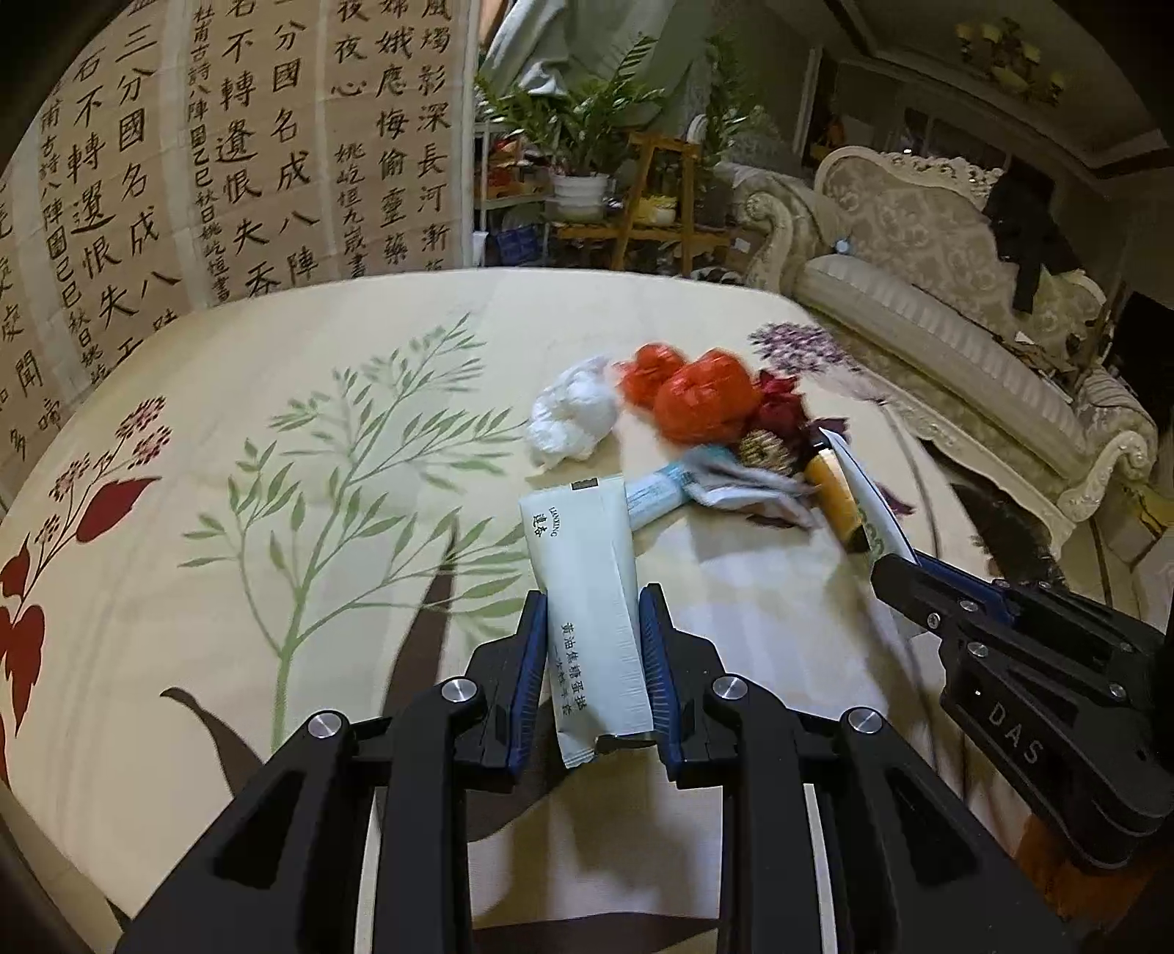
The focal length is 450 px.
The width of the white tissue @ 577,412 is 4 centimetres.
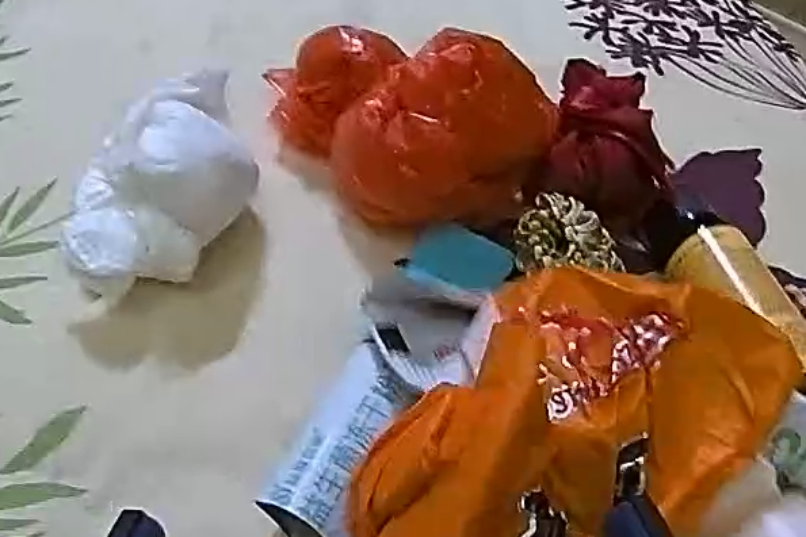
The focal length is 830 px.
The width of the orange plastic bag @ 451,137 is 5 centimetres.
